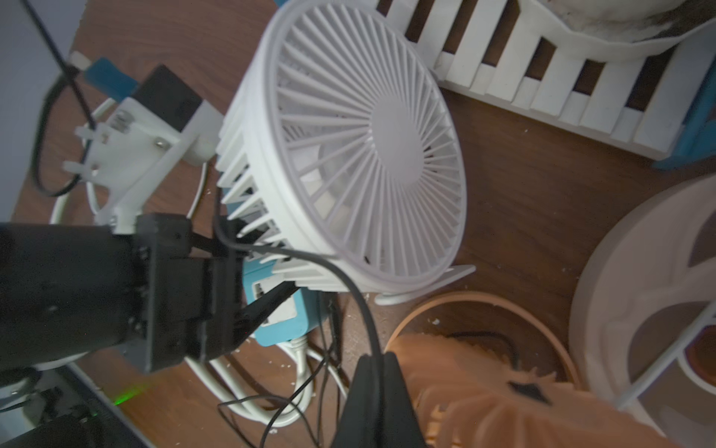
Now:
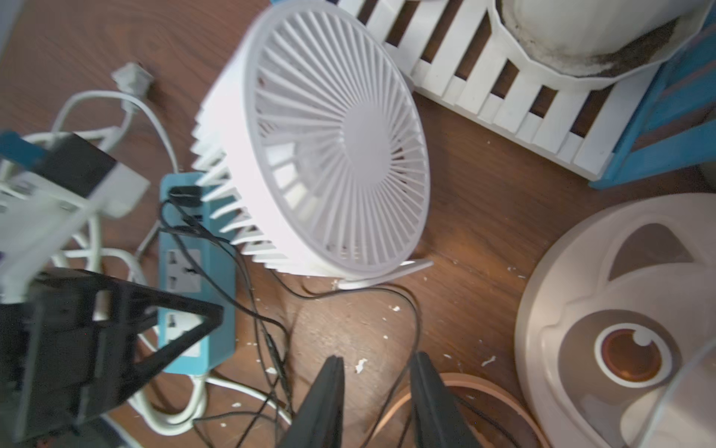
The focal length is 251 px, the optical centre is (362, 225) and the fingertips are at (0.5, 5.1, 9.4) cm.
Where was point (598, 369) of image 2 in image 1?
[683, 375]
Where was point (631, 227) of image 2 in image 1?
[712, 204]
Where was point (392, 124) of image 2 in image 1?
[421, 119]
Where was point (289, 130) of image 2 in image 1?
[314, 133]
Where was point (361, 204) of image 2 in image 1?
[396, 209]
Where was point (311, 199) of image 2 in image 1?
[341, 209]
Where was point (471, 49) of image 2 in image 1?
[497, 34]
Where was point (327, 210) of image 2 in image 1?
[361, 218]
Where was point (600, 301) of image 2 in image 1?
[680, 291]
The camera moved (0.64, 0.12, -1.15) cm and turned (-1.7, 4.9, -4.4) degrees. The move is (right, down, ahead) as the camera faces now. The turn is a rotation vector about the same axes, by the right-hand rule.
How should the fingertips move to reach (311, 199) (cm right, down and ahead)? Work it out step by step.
Match in image 1: (341, 209)
Lens distortion: small
Without the rotation = (341, 209) rotated by (1.7, -4.9, 4.4) degrees = (321, 199)
Disparity in x = 321 - 311 = 10 px
Pixels from centre = 321 - 362 = -41 px
Depth = (focal length · move right - pixels from centre · move ahead) / disparity = (251 · 0.64 - (-41) · (-1.15)) / 10 = (160.64 - 47.15) / 10 = 113.49 / 10 = 11.3 cm
Right of the camera = (x - centre x) · depth / focal length = (311 - 362) · 11.3 / 251 = -2.3 cm
Down from the camera = (y - centre y) · depth / focal length = (199 - 225) · 11.3 / 251 = -1.2 cm
From the fingertips = (right, down, depth) - fingertips = (-2.3, -1.2, 11.3) - (0.5, 5.1, 9.4) = (-2.8, -6.3, 1.9) cm
If I closed now, would that point be between the fingertips? no
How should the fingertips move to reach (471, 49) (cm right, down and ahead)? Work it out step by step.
Match in image 1: (497, 34)
Lens distortion: small
Without the rotation = (497, 34) rotated by (1.7, -4.9, 4.4) degrees = (487, 41)
Disparity in x = 487 - 471 = 16 px
Pixels from centre = 487 - 362 = 125 px
Depth = (focal length · move right - pixels from centre · move ahead) / disparity = (251 · 0.64 - 125 · (-1.15)) / 16 = (160.64 - (-143.75)) / 16 = 304.39 / 16 = 19.0 cm
Right of the camera ≈ 8.3 cm
Down from the camera ≈ -12.3 cm
From the fingertips = (right, down, depth) - fingertips = (8.3, -12.3, 19.0) - (0.5, 5.1, 9.4) = (7.8, -17.4, 9.6) cm
If I closed now, would that point be between the fingertips? no
